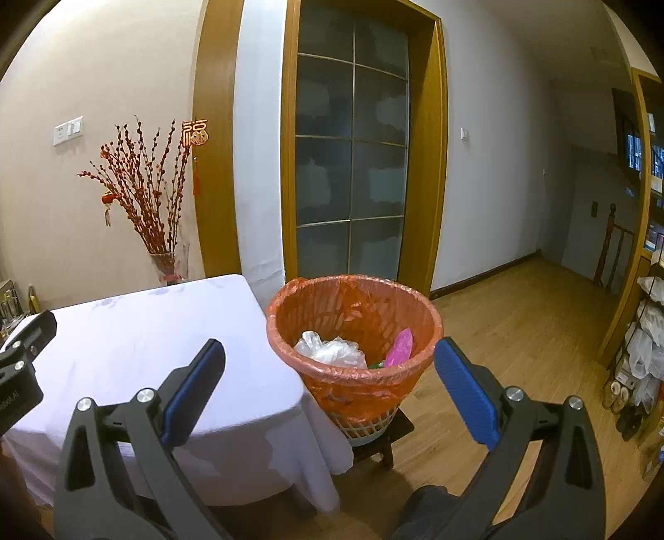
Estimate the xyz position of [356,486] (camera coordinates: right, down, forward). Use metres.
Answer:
(0.089, 0.736, 0.636)

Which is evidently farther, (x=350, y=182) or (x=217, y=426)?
(x=350, y=182)

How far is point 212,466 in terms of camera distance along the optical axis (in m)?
0.205

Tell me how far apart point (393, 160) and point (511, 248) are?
1.792 m

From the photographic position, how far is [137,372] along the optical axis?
25.4 cm

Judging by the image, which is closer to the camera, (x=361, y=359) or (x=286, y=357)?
(x=286, y=357)

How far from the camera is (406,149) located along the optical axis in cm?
156.2

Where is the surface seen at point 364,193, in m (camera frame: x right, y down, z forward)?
(0.222, -0.494, 1.560)

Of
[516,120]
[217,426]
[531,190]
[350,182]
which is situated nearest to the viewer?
[217,426]

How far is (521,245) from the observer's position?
95.05 inches

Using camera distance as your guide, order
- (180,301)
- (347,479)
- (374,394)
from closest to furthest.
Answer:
(374,394)
(180,301)
(347,479)

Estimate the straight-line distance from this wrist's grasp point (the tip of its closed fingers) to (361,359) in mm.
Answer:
255

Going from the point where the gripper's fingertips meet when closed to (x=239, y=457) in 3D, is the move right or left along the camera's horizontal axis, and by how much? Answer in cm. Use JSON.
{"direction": "left", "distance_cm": 10.7}

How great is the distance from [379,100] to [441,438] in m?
1.847

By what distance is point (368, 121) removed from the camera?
1368 millimetres

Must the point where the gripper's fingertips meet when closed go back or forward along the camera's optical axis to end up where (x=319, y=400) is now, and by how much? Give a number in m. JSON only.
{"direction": "forward", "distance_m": 0.170}

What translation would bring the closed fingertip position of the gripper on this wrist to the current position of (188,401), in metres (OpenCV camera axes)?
(-0.051, 0.009, -0.058)

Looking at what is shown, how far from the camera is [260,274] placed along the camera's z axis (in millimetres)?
1121

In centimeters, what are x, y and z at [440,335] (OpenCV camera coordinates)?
(16.1, 9.4, 34.0)

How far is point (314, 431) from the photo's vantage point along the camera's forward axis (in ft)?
0.934

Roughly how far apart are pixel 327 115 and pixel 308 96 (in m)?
0.157

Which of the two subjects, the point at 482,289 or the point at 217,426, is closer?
the point at 217,426

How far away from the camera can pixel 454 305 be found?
1.737 m

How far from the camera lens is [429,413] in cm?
92.0

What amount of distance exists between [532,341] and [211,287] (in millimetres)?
1843

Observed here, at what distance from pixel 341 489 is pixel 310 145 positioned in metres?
1.586

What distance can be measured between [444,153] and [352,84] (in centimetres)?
70.8
